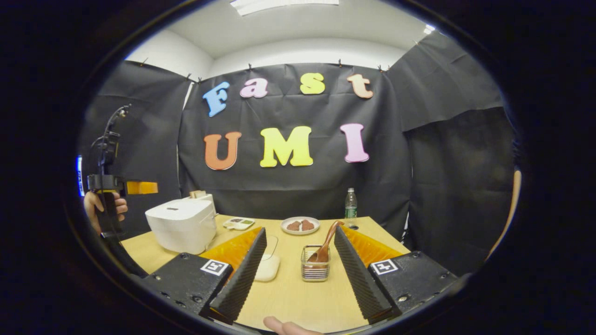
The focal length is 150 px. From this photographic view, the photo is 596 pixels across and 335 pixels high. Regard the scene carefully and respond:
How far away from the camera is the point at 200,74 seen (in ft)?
3.086

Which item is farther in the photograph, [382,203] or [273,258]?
[382,203]

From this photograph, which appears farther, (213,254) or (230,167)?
(230,167)

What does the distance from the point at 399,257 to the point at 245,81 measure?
136.7 cm

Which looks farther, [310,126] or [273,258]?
[310,126]

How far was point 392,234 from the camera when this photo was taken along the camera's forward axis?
903 mm

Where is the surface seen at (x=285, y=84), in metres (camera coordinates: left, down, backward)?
(0.106, -0.761, -0.992)

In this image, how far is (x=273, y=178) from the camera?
0.974m

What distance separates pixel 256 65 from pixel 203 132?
836mm

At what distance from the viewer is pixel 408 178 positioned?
2.888ft

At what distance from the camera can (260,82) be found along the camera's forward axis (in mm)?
973

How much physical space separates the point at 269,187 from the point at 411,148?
1065 millimetres

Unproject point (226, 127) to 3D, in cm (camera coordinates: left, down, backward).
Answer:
(52.0, -34.8, -95.2)

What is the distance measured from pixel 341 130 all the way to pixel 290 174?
19.26 inches

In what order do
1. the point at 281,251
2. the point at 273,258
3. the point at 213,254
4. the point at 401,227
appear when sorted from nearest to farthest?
the point at 213,254 < the point at 273,258 < the point at 281,251 < the point at 401,227

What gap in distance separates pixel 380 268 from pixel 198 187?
114.4 centimetres

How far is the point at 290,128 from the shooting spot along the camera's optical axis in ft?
3.249

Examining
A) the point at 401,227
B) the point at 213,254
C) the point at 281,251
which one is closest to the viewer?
the point at 213,254

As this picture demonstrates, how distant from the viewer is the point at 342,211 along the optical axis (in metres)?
0.942

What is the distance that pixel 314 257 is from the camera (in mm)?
357

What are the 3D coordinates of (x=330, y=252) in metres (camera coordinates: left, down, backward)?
(-0.118, 0.352, -0.476)

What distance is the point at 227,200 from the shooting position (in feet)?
3.066

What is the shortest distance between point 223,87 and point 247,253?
1.359 meters
